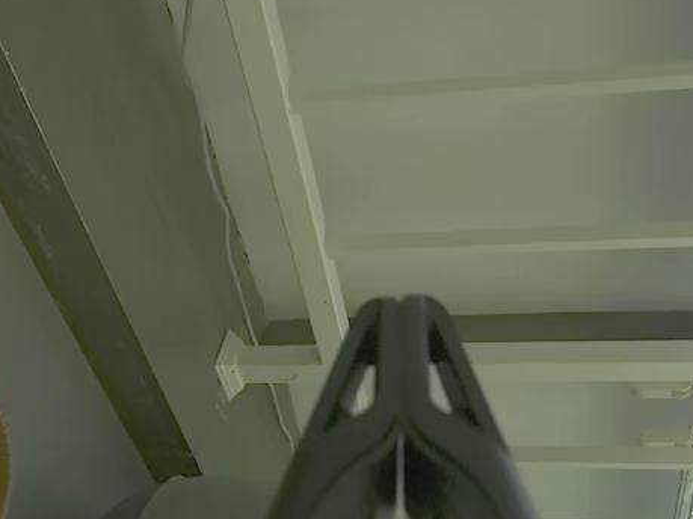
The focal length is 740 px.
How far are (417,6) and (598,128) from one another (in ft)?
0.999

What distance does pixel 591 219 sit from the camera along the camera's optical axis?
3.601 ft

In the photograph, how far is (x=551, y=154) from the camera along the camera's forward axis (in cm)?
104.4

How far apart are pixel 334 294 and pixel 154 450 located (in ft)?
0.971

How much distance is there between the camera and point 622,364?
907 millimetres

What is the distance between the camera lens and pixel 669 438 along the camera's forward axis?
109.9cm

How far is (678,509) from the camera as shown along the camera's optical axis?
45.85 inches

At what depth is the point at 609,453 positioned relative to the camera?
41.05 inches

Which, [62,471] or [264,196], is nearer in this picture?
[62,471]

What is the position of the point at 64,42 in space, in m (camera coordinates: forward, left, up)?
(0.696, 0.262, 0.202)

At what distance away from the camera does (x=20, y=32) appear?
630 millimetres

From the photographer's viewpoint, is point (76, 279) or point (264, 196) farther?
point (264, 196)

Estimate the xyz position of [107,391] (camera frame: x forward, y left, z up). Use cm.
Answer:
(85.4, 27.4, -15.2)

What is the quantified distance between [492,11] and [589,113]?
0.201 m

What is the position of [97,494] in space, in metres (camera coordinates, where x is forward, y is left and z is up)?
(0.823, 0.278, -0.262)

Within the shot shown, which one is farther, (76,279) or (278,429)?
(278,429)

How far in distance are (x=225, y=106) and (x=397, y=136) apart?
0.242 m

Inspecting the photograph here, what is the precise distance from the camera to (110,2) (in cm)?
78.5

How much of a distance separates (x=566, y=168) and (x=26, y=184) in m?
0.716

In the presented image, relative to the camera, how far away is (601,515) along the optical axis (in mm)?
1233

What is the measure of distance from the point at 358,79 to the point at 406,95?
0.278 m
